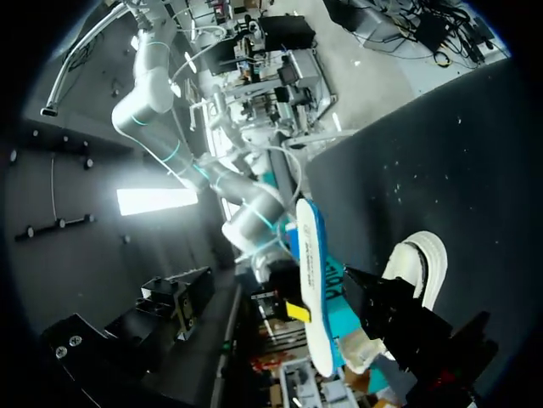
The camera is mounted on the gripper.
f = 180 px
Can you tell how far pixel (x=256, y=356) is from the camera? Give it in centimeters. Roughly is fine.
263
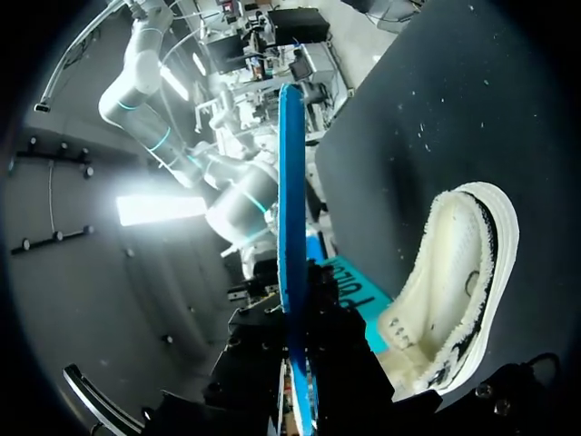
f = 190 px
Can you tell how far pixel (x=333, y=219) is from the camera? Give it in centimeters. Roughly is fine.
66
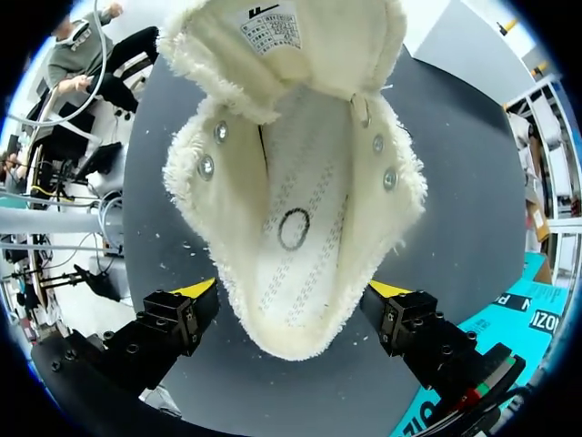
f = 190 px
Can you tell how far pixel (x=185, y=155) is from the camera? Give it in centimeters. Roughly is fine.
5
